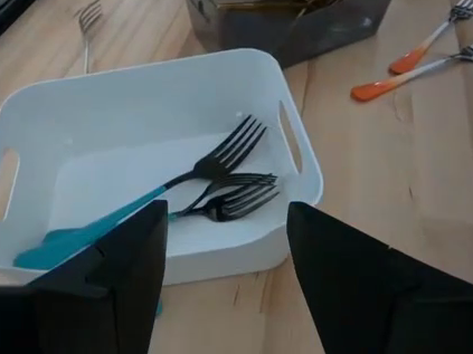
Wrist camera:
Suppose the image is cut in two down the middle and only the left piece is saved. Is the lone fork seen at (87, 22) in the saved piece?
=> Yes
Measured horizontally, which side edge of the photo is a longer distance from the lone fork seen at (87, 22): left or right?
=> Right
